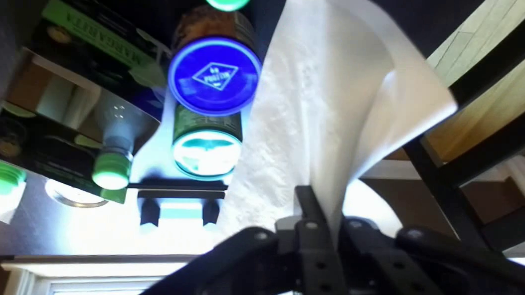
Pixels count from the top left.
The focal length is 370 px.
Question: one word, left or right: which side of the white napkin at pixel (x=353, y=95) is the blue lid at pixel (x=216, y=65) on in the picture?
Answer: Left

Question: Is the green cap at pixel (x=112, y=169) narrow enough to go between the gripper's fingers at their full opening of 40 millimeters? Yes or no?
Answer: Yes

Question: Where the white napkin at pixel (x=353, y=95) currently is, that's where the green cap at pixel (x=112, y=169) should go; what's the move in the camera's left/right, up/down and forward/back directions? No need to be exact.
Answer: Right 143 millimeters, up 31 millimeters and back 126 millimeters

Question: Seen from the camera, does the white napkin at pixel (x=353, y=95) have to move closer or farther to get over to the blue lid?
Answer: Farther

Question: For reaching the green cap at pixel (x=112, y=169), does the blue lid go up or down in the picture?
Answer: Down

